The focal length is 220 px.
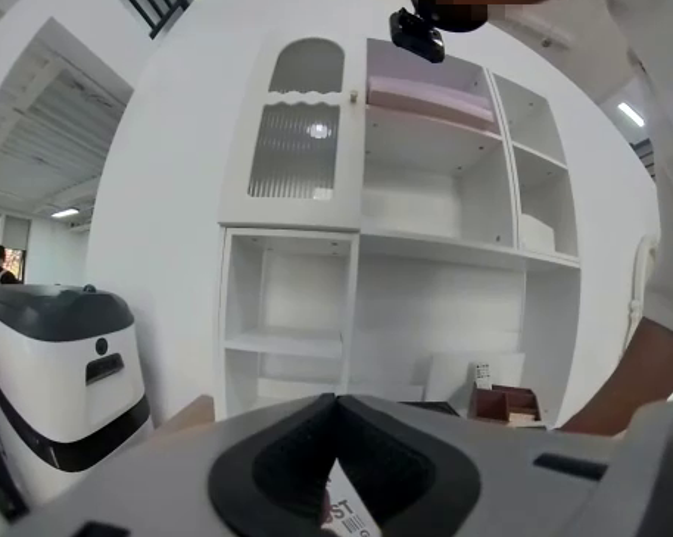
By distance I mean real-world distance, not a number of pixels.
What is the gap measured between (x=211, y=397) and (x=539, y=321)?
127.7 cm

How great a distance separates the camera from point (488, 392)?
0.526 metres

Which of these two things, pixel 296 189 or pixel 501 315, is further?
pixel 501 315

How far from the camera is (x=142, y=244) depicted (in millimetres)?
814

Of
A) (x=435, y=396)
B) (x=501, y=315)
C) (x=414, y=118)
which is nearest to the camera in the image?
(x=414, y=118)

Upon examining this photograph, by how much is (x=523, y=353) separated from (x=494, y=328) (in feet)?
0.516

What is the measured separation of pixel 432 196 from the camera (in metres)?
0.726

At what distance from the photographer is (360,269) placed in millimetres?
734

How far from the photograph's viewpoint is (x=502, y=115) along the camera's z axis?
1.655 ft

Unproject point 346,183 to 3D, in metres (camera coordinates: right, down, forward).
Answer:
(0.021, -0.177, 0.447)

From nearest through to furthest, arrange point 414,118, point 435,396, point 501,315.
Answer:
1. point 414,118
2. point 435,396
3. point 501,315

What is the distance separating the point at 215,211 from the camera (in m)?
0.803

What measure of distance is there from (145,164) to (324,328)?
117.0cm

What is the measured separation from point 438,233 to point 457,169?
0.233 metres

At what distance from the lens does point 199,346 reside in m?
0.758

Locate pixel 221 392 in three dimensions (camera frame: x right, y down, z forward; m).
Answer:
(-0.257, 0.271, 0.416)

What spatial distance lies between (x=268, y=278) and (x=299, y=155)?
1.354 ft

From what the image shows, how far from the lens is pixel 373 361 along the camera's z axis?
0.707 m

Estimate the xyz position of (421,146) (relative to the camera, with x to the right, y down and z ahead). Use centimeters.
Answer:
(25.0, -36.5, 59.9)

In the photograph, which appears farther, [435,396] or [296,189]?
[435,396]

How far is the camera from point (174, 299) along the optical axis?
781 mm

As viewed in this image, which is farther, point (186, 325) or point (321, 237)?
point (186, 325)

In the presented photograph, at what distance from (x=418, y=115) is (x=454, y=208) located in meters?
0.358
